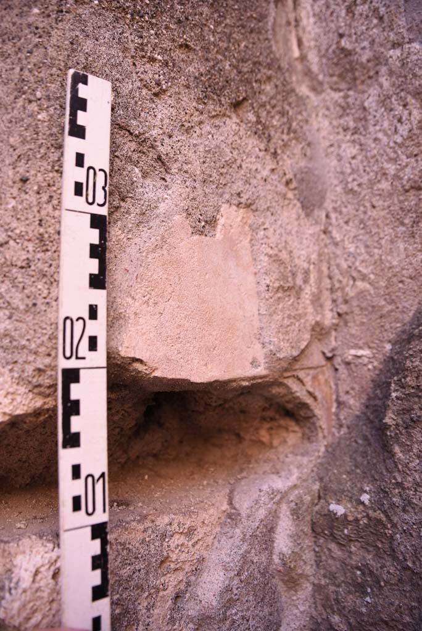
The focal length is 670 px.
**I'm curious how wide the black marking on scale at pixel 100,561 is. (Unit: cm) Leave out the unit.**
1.1

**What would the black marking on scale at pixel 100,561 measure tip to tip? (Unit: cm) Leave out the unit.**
4.9

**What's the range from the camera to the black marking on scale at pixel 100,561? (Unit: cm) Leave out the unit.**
43.5

